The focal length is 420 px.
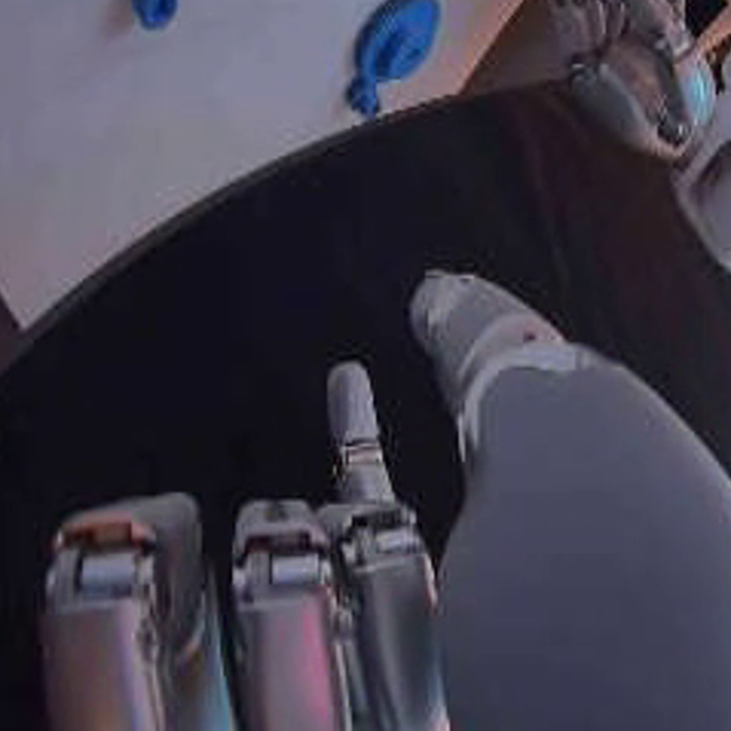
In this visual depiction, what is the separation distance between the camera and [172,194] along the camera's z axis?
0.224m

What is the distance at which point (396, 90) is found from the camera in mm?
307

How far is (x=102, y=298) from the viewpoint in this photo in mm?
234

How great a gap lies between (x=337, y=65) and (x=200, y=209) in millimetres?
109

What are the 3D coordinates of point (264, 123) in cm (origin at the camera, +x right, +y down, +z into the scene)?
(-6.4, -11.6, 23.8)

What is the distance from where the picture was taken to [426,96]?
347 millimetres

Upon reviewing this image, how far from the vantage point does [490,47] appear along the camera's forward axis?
33.6 cm

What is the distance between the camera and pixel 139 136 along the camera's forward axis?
0.562ft

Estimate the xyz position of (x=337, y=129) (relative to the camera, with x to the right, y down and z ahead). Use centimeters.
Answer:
(-2.5, -14.2, 30.1)

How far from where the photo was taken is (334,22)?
20.4 centimetres

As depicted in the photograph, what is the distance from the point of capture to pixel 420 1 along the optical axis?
21.3cm

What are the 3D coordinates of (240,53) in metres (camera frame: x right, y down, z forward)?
(-0.063, -0.118, 0.179)

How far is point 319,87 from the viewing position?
0.244 metres
